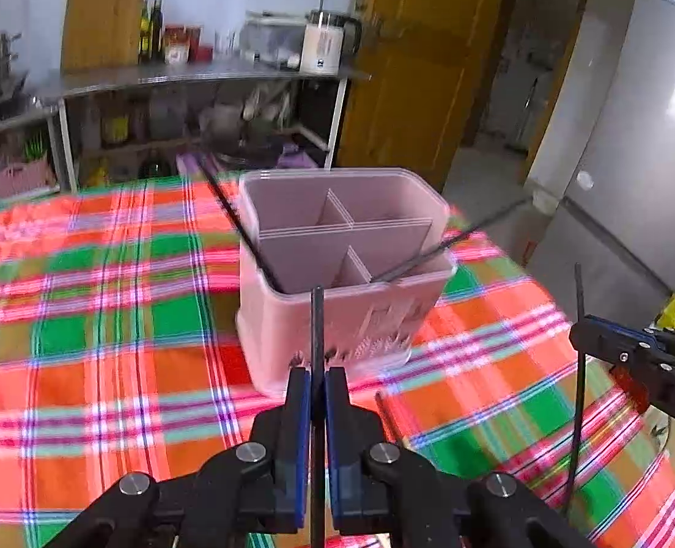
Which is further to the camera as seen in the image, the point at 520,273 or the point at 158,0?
the point at 158,0

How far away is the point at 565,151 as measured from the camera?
8.063 ft

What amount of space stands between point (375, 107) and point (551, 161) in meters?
1.870

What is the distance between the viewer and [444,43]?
152.2 centimetres

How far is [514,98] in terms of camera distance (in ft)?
10.894

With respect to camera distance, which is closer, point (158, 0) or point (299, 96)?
point (158, 0)

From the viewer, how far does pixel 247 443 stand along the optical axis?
0.081m

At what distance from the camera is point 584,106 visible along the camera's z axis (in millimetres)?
2185

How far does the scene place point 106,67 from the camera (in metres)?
1.072

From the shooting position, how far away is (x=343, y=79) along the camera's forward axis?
4.325 ft

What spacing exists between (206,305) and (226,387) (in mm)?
85

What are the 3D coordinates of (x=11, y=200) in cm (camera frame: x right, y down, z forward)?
(-104.6, -24.8, 85.7)

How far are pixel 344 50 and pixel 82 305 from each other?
1305 mm

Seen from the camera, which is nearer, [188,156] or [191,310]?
[191,310]

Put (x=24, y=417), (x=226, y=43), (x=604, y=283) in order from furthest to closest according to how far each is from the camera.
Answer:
(x=226, y=43)
(x=604, y=283)
(x=24, y=417)

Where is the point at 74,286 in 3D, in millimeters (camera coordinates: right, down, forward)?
(-262, 12, 310)

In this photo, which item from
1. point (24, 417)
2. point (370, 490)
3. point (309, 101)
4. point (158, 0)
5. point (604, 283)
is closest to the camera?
point (370, 490)

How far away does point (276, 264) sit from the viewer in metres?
0.252

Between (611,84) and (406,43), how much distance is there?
93.7 cm

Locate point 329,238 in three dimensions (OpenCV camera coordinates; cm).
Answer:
(-0.6, -2.4, 26.0)

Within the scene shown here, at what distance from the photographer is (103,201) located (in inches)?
17.74

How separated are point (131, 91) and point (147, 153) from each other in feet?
1.010

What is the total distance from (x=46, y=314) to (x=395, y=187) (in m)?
0.346
